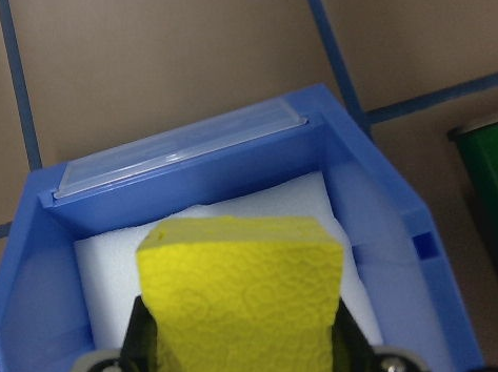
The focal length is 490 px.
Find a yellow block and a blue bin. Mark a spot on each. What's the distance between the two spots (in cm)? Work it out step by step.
Yellow block: pixel (241, 291), depth ≈ 13.9 cm
Blue bin: pixel (234, 155), depth ≈ 29.1 cm
Gap across the image ≈ 3.8 cm
Depth gap = 29.1 - 13.9 = 15.2 cm
Total distance = √(gap across the image² + depth gap²) = √(3.8² + 15.2²) = 15.7 cm
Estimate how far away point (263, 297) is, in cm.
14.0
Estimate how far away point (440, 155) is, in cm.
34.0
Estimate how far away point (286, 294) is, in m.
0.139
